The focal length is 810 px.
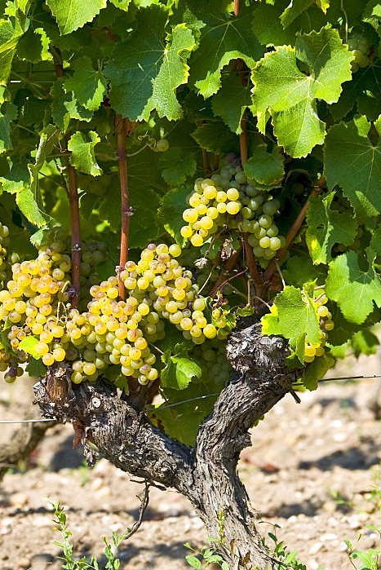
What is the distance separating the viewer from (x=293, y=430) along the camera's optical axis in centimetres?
689

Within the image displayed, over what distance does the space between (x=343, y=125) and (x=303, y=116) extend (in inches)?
5.2

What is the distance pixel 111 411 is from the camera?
2.81m

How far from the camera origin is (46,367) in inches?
114

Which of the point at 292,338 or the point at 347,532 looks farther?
the point at 347,532

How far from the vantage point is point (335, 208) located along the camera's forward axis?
2.58 metres

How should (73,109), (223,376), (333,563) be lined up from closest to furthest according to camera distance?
(73,109) < (223,376) < (333,563)

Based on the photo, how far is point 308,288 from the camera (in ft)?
8.11

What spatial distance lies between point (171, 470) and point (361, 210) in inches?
46.0

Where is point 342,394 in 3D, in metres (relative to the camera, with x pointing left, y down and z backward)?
(-1.44, 1.04, -7.77)

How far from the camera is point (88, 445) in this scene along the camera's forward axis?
9.36 ft

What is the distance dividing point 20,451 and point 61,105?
2.82 meters

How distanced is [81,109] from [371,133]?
877mm

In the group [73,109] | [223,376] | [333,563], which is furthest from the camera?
[333,563]

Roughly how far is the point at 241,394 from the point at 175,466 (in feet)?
1.21

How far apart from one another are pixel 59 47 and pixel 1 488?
3787 mm

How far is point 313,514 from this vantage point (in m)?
4.91

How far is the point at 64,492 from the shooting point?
5430 mm

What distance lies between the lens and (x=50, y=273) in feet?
8.90

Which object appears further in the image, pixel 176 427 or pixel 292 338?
pixel 176 427

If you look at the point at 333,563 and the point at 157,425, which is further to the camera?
the point at 333,563

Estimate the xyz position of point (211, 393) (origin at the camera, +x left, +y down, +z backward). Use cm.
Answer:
(-8, 40, -302)

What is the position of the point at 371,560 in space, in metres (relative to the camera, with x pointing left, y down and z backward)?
(-0.61, 0.93, -2.80)
